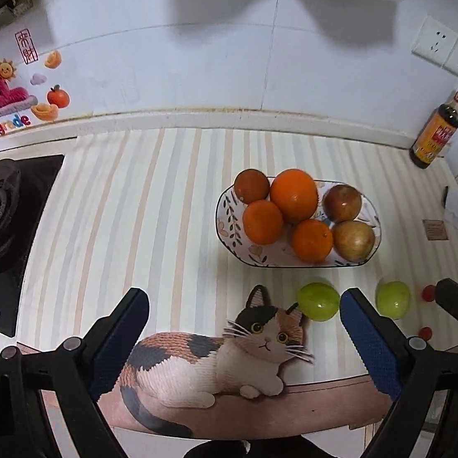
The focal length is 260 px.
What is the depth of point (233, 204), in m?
0.417
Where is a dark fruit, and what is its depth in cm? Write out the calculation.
Position in the image: (251, 184)
Edges: (234, 190), (268, 180)
Apparent size = √((268 − 234)² + (190 − 180)²) = 35 px
Real size ≈ 5.4 cm
Distance from the camera = focal length × real size / apparent size = 260 × 5.4 / 35 = 40.1 cm
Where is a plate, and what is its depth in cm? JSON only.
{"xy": [277, 255], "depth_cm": 38.5}
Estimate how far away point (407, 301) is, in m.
0.320
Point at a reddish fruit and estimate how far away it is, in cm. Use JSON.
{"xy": [57, 96], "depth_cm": 40.2}
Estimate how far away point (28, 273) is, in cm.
33.8
